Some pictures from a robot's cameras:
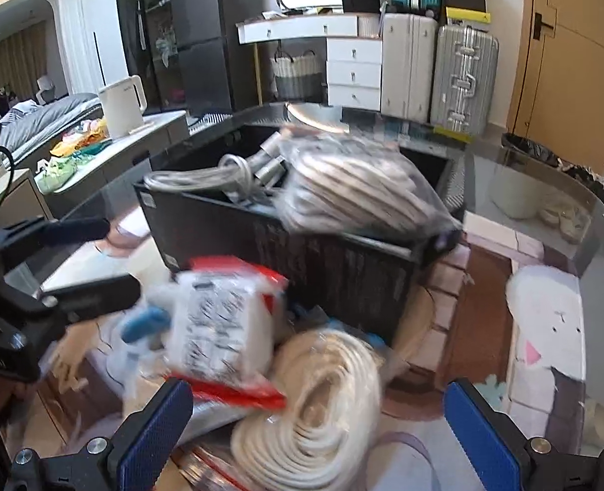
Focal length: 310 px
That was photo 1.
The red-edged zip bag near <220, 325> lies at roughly 11.9 cm from the camera.
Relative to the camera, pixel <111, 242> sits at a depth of 26.4 cm.
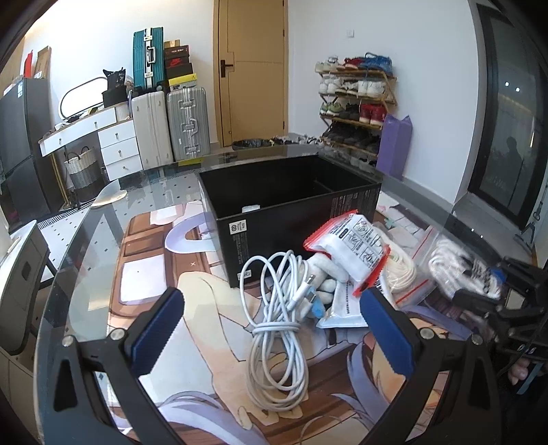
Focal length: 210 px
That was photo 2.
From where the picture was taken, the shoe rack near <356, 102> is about 146.5 cm away.
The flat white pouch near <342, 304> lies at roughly 15.4 cm from the camera.
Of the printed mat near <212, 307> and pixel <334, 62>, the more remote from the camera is pixel <334, 62>.
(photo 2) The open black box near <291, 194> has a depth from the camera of 30.2 cm.
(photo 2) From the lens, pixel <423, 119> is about 108.9 cm away.
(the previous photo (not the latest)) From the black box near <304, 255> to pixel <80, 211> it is 38.2 cm.
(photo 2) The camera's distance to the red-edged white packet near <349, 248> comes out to 16.2 cm.
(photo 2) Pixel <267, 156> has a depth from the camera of 55.8 cm.
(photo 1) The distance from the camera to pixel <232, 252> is 16.0 cm.
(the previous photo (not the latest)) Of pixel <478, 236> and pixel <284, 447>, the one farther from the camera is pixel <478, 236>.
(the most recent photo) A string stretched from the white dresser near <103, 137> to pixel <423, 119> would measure 252.4 cm.
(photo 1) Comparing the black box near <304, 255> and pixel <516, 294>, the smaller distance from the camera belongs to the black box near <304, 255>.
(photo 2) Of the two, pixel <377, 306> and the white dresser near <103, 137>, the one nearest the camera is pixel <377, 306>.
